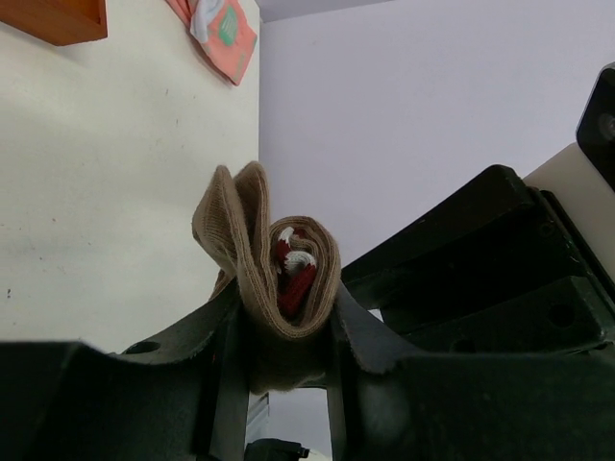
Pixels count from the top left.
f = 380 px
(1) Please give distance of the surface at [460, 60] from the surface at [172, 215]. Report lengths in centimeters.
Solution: Roughly 57.0 centimeters in a straight line.
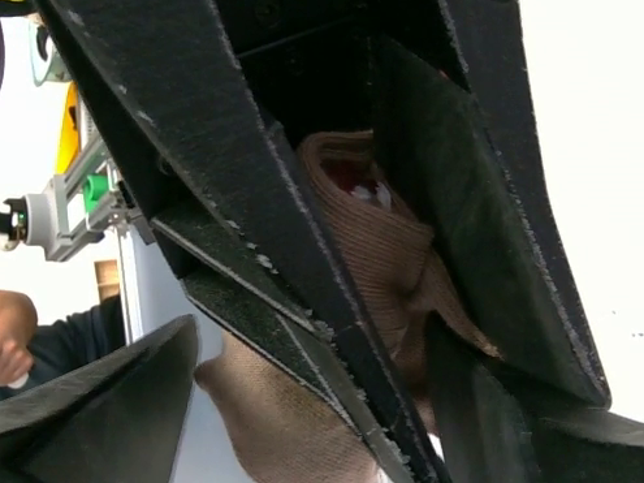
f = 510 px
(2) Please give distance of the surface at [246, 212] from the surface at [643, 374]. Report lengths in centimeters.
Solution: Roughly 27.1 centimeters in a straight line.
